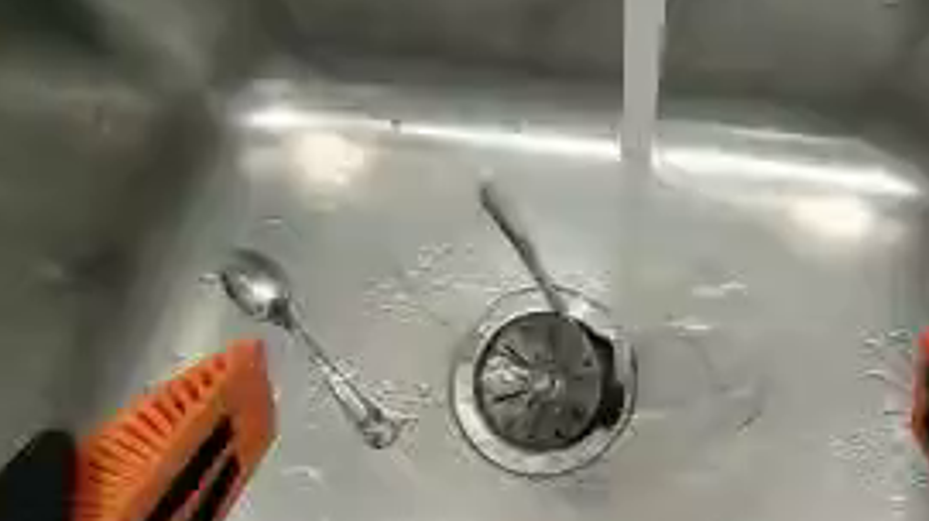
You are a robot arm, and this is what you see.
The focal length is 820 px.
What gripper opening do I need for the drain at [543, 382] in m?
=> Just about 0.110 m.
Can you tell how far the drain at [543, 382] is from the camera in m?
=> The camera is 0.506 m from the drain at [543, 382].
